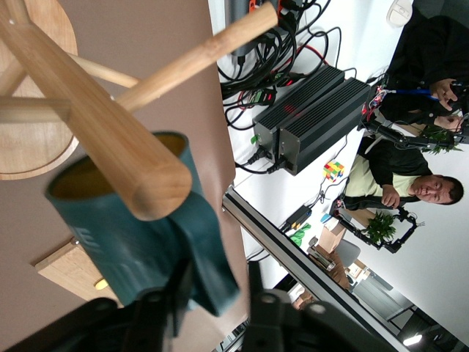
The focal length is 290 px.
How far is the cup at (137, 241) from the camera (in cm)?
14.4
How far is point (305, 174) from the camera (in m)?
1.026
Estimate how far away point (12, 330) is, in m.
0.486
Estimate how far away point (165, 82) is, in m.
0.123
